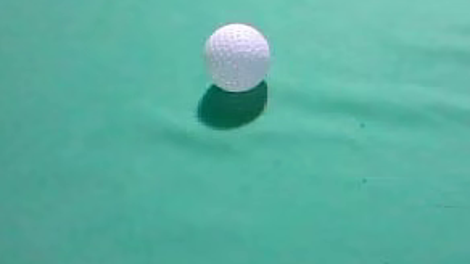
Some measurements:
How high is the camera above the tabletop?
309 mm.
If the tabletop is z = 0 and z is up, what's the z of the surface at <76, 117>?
0 mm.
